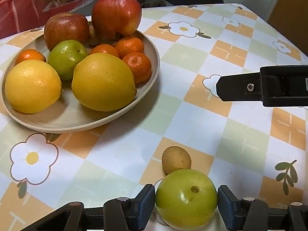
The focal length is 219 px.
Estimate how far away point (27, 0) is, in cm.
55.6
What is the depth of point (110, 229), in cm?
7.6
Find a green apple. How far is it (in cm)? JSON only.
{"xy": [186, 199], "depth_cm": 13.9}
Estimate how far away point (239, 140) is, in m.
0.233
